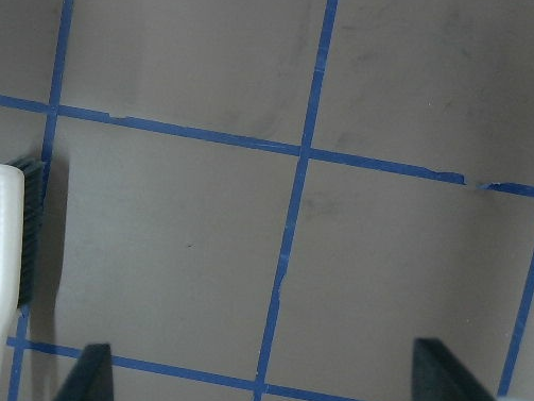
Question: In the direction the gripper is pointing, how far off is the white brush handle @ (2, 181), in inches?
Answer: 10 inches

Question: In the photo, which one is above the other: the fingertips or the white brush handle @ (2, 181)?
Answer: The white brush handle @ (2, 181)

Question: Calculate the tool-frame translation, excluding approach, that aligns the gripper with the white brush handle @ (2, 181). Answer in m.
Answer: Left 0.20 metres; up 0.03 metres

